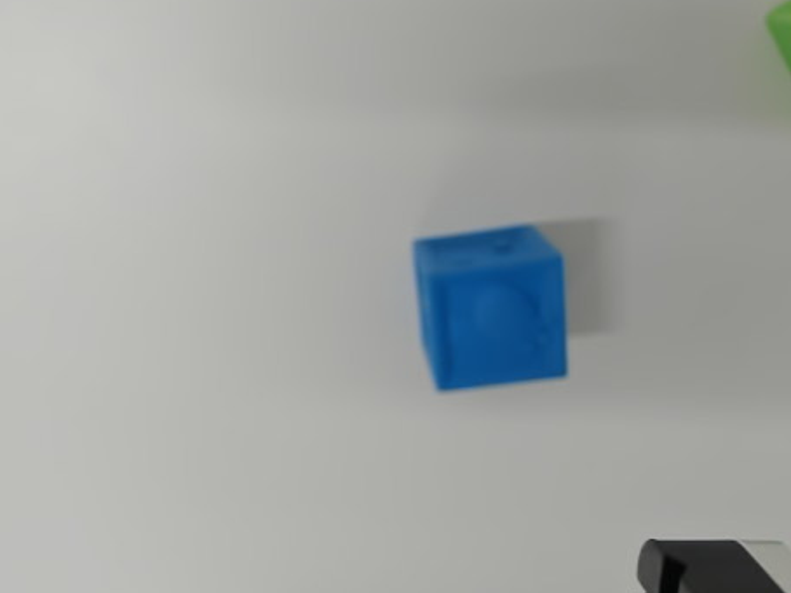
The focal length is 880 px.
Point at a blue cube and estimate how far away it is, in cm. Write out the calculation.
Position in the image: (490, 286)
Edges: (422, 314), (564, 300)
Size in the image = sqrt((564 - 422)^2 + (314 - 300)^2) = 143 px
Physical size: about 5.7 cm
Depth = focal length * physical size / size in the image = 880 * 5.7 / 143 = 35.1 cm
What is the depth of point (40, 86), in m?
0.384
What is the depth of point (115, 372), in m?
0.426
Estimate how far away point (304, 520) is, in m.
0.450
